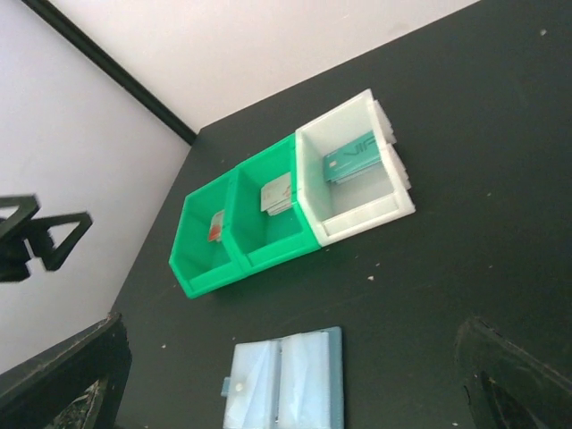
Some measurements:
pixel <220, 39> rearward offset from pixel <553, 91> (m) = 0.359
pixel <492, 126> distance from viewpoint (m) = 0.410
pixel <79, 195> camera distance (m) = 0.790
depth at pixel <48, 360> (m) = 0.070
nearest pick (pixel <105, 249>, pixel <427, 262>) = pixel <427, 262>
distance pixel <220, 39> to pixel <492, 126> (m) = 0.577
range pixel <427, 262> to pixel <48, 360> (m) = 0.362
